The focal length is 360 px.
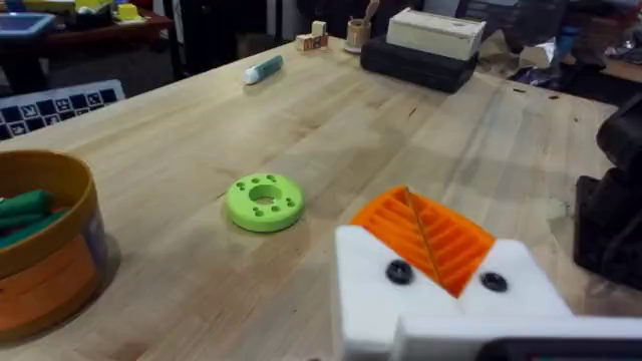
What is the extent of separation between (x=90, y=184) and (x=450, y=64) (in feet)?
2.28

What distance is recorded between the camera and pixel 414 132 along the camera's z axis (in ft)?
2.03

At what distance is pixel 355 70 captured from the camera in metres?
0.85

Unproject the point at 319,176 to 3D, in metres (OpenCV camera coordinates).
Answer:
(0.002, -0.010, 0.494)

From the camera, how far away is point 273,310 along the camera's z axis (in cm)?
32.4

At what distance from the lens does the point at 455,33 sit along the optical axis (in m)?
0.76

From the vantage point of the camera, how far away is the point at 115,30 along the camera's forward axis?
132.0 centimetres

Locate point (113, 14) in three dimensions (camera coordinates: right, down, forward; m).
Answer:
(-0.790, -0.656, 1.412)

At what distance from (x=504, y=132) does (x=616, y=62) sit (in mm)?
1125

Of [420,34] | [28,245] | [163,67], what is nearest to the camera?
[28,245]

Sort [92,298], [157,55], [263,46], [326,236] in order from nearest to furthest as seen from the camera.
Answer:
[92,298] → [326,236] → [263,46] → [157,55]

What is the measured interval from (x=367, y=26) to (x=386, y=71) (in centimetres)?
19.3

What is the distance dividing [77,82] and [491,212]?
3167 millimetres

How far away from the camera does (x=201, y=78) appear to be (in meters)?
0.74

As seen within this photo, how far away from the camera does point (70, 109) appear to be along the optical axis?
1.36 m

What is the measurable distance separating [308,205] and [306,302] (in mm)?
139

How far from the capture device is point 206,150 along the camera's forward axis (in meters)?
0.52

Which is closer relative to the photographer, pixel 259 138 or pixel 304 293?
pixel 304 293

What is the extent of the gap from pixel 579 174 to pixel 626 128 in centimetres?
22.7

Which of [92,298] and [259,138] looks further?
[259,138]

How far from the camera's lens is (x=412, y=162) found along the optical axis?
0.54 meters

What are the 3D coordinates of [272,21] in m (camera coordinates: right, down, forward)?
(-0.319, -1.131, 2.538)

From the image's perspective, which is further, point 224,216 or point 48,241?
point 224,216
